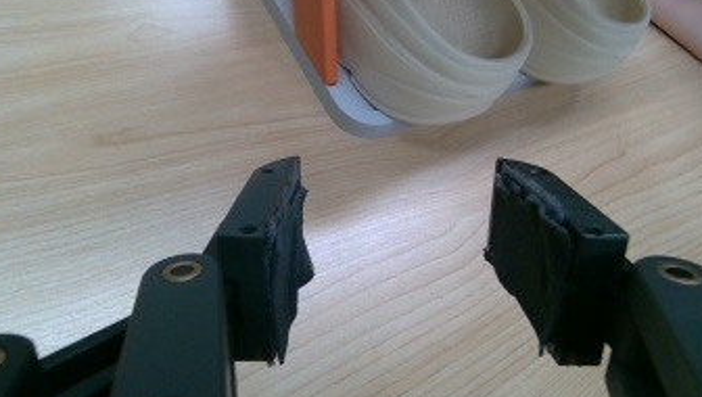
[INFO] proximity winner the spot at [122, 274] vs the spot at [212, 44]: spot at [122, 274]
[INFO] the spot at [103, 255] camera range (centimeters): 17.9
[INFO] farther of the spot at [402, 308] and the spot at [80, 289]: spot at [402, 308]
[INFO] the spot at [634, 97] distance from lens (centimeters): 34.1
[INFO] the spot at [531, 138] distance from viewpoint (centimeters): 28.5
